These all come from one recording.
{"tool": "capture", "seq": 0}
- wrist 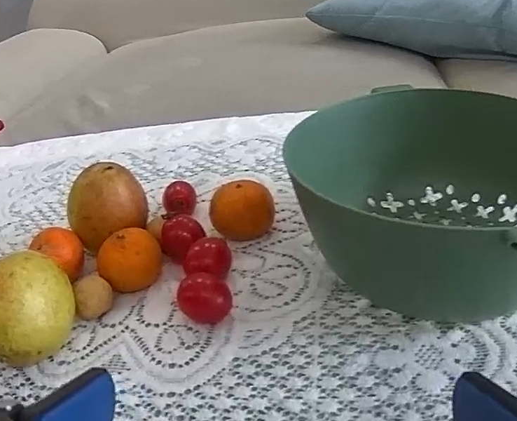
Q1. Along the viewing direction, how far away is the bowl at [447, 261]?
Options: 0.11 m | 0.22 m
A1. 0.22 m

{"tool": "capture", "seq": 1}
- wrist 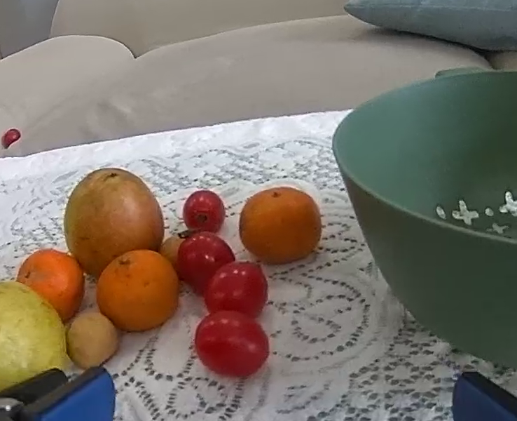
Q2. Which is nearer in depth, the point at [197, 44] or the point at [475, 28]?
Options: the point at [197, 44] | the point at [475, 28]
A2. the point at [475, 28]

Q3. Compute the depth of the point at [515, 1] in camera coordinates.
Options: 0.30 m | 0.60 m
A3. 0.60 m

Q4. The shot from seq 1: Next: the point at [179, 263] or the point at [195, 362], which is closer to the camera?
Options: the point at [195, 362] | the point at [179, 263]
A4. the point at [195, 362]

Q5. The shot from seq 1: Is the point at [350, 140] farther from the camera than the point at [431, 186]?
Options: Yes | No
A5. No

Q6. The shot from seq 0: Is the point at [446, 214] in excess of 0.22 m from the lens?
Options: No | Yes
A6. Yes

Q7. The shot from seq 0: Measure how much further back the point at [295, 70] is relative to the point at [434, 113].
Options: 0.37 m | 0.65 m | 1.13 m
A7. 0.37 m

